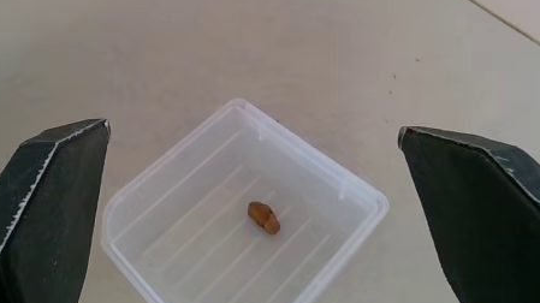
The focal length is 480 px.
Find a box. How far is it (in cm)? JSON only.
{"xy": [197, 186], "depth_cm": 28.0}
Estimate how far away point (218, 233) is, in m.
0.26
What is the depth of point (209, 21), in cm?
37.9
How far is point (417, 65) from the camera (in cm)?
32.3
